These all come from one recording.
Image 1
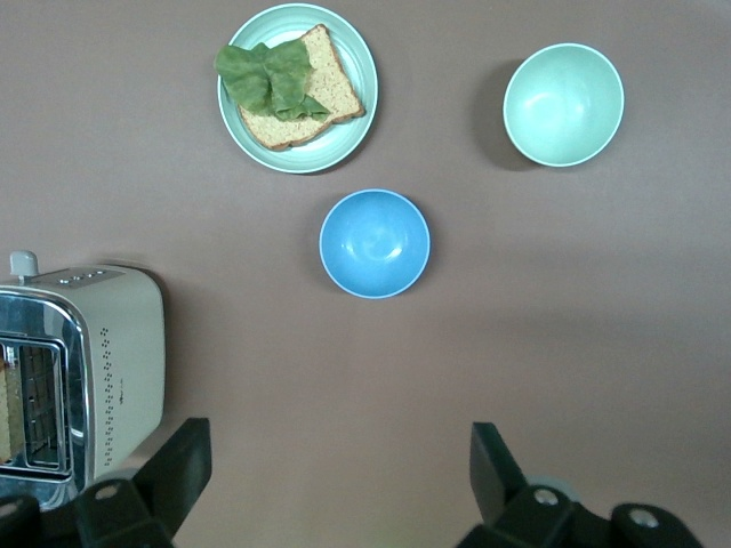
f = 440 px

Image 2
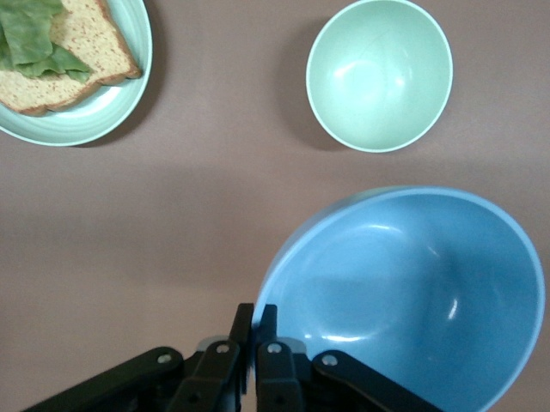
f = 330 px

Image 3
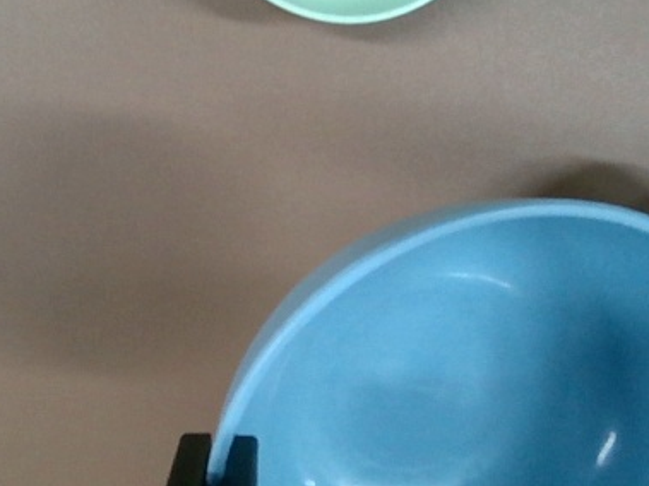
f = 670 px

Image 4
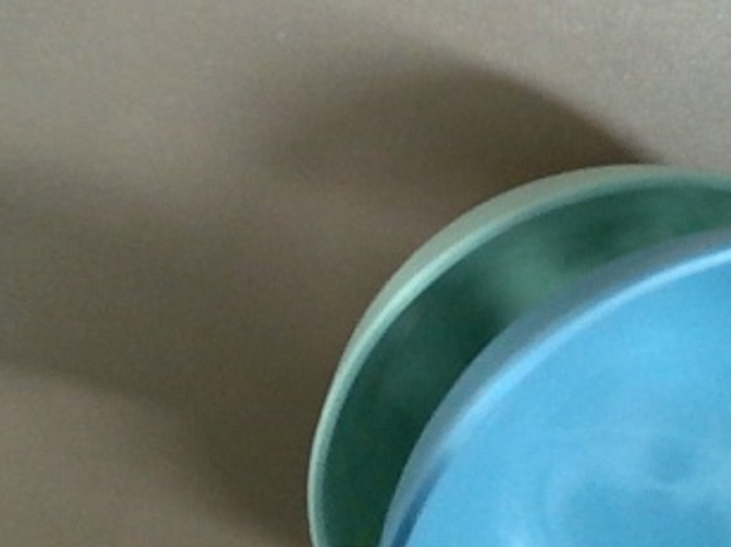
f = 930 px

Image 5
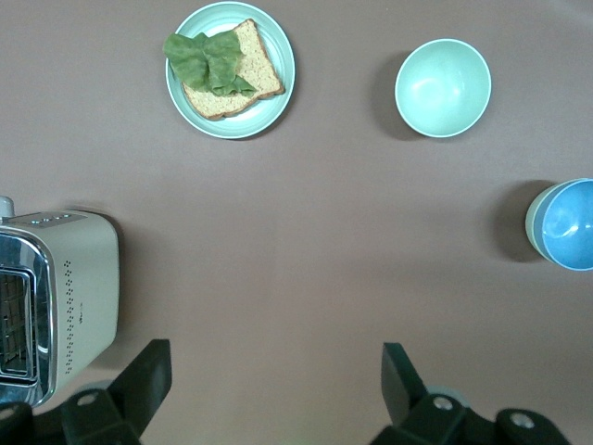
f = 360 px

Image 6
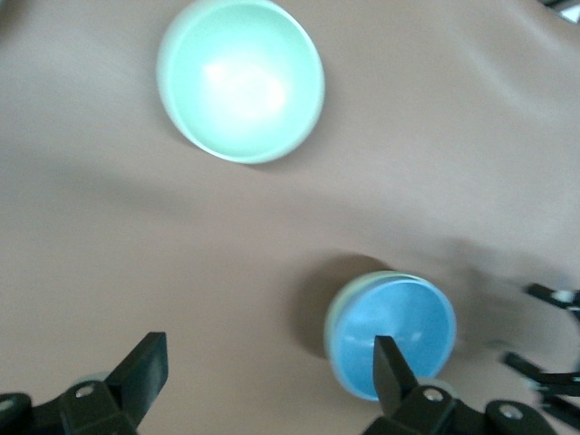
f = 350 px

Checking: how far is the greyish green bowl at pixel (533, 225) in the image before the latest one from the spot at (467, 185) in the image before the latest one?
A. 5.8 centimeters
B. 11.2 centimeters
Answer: B
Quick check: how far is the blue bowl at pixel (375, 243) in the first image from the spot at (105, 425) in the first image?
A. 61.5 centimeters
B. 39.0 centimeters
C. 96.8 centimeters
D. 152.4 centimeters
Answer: B
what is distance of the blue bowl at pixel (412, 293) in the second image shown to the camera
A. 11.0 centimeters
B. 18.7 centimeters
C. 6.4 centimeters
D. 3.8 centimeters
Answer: B
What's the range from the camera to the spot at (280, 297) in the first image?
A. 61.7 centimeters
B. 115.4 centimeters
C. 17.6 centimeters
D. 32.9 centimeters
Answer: A
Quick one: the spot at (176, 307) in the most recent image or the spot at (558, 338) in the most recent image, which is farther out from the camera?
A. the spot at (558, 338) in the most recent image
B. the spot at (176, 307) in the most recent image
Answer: A
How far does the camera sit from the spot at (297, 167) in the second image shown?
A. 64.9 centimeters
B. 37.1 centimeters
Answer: B
